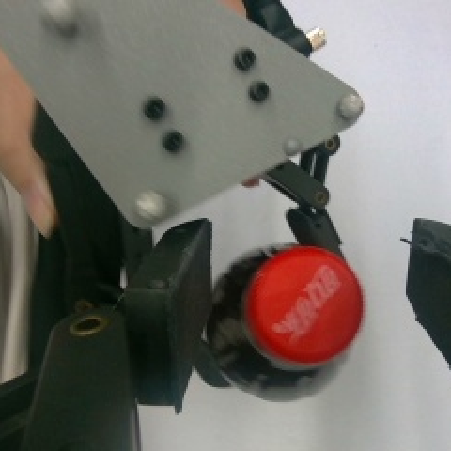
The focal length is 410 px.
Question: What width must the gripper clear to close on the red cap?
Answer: 3.2cm.

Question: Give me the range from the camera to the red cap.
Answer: 11.0cm.

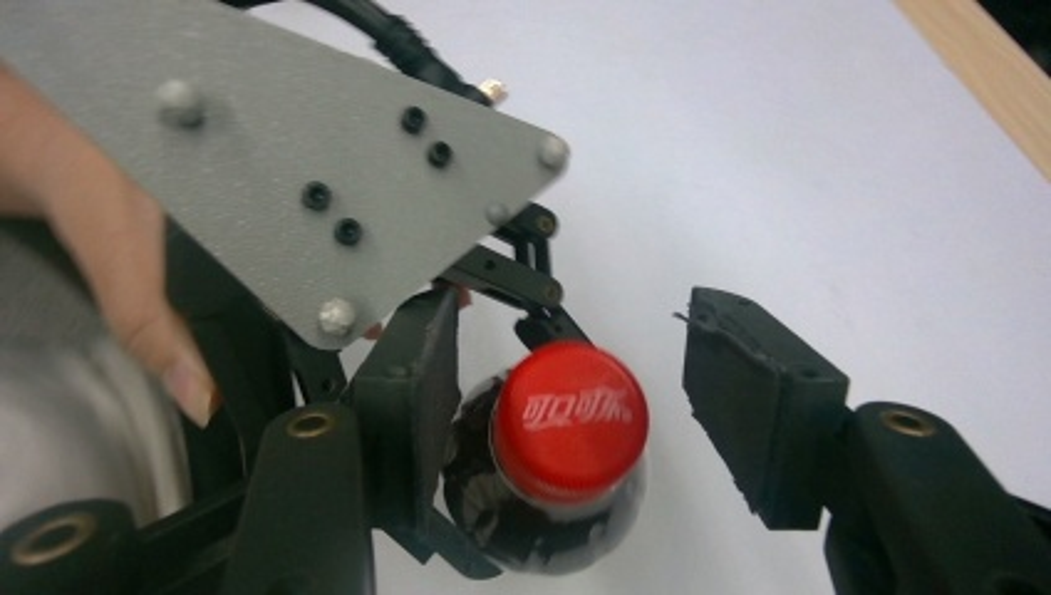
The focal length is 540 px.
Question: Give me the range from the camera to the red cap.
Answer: 9.1cm.

